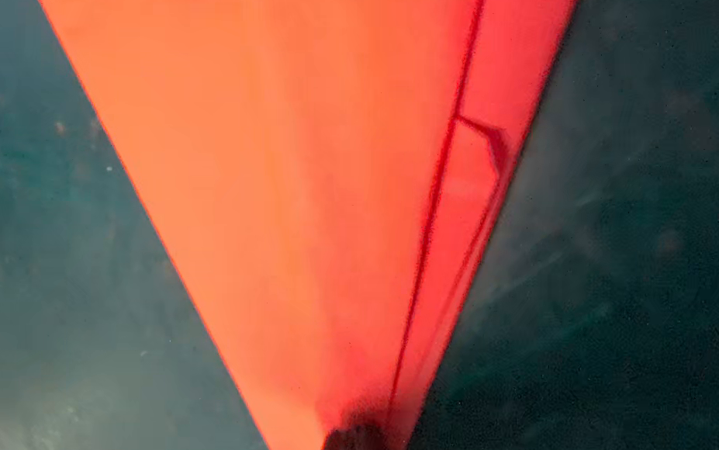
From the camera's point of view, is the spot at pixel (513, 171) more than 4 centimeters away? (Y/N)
Y
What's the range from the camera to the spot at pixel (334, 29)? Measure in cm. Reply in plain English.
The z-distance from the camera to the spot at pixel (334, 29) is 6.3 centimeters.
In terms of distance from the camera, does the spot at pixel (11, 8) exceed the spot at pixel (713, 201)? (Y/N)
Y
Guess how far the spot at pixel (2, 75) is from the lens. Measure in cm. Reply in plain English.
The z-distance from the camera to the spot at pixel (2, 75) is 10.0 centimeters.
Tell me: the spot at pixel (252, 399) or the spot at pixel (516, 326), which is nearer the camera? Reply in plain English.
Comparing the spot at pixel (252, 399) and the spot at pixel (516, 326), the smaller distance from the camera belongs to the spot at pixel (516, 326).
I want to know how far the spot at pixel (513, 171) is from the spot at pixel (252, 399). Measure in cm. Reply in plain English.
The spot at pixel (513, 171) and the spot at pixel (252, 399) sit about 6.7 centimeters from each other.
